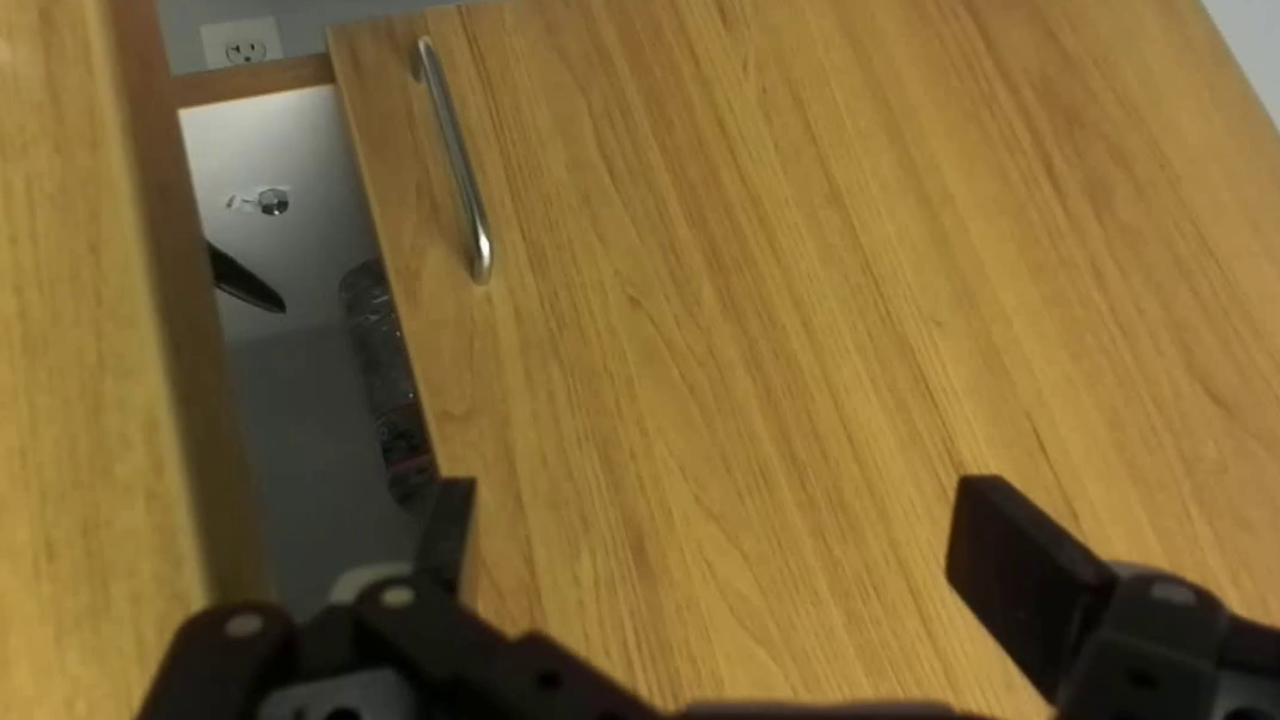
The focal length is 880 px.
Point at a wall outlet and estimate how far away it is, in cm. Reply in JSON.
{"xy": [240, 42], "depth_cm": 78.5}
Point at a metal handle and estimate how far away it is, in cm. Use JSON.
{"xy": [426, 60], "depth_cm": 35.9}
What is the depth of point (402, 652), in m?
0.104
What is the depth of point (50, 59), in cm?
16.3
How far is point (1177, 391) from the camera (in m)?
0.382
